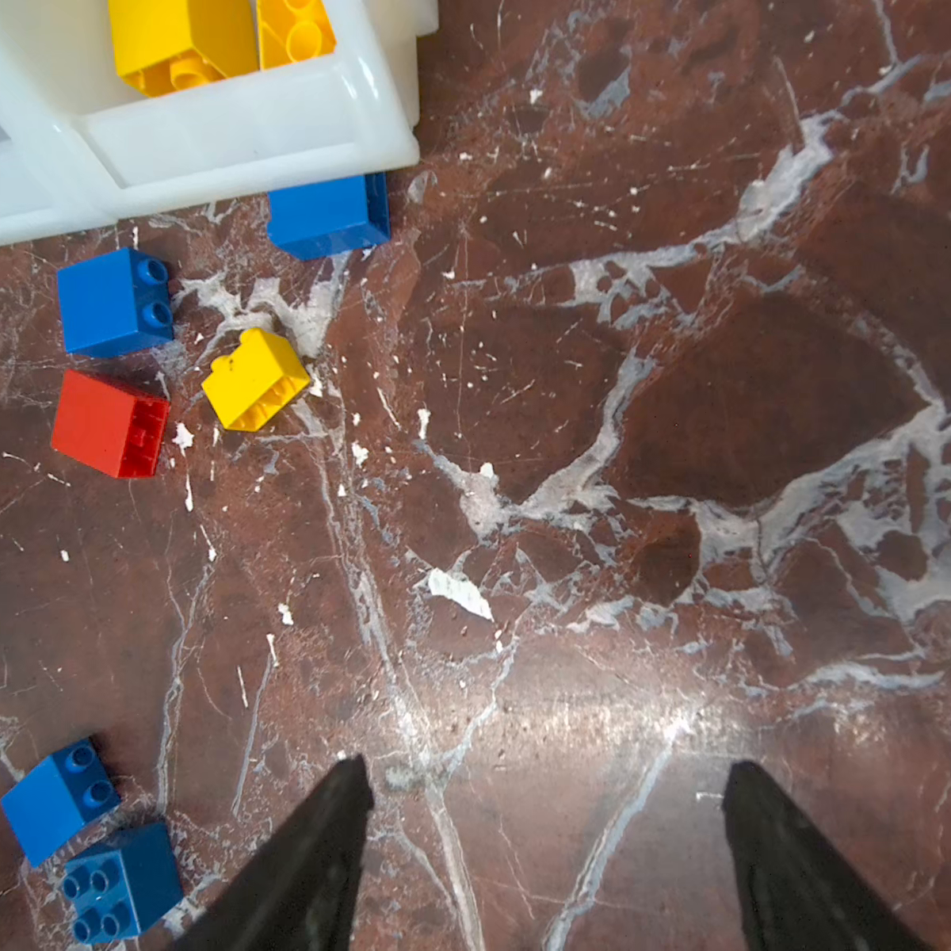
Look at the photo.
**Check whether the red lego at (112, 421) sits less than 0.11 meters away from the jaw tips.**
no

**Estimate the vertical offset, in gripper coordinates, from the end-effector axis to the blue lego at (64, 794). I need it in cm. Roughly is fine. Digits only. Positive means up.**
-12

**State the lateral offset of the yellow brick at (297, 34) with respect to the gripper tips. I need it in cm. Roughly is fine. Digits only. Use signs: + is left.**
+8

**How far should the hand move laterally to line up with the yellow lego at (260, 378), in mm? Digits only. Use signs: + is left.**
+98

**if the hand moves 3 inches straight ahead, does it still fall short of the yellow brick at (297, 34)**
yes

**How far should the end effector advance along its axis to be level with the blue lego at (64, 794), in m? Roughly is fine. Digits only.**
0.08

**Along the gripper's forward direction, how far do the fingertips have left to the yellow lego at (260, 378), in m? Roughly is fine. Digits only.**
0.13

